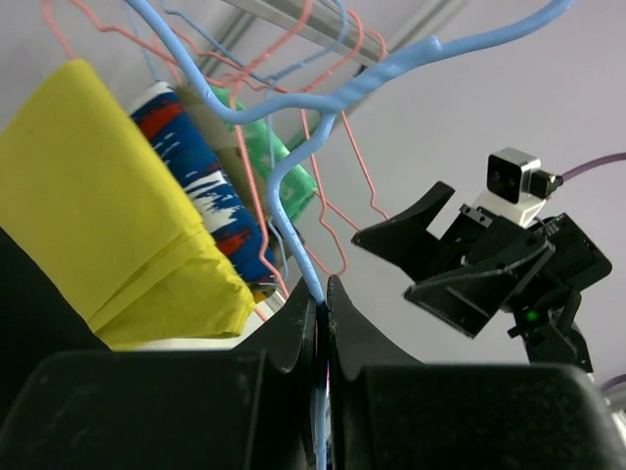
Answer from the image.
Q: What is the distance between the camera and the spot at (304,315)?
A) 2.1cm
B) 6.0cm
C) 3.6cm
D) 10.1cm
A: D
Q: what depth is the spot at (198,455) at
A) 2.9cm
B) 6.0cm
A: A
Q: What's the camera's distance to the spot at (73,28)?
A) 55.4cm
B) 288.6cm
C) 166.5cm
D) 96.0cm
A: A
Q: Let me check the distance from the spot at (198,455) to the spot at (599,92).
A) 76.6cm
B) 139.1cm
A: A
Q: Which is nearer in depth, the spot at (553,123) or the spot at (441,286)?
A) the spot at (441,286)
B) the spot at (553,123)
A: A
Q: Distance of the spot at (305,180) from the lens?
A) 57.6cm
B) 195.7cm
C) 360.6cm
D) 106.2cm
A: A
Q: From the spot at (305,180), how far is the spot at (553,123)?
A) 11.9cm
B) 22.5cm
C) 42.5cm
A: C
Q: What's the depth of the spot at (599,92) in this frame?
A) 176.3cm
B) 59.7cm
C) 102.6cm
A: B
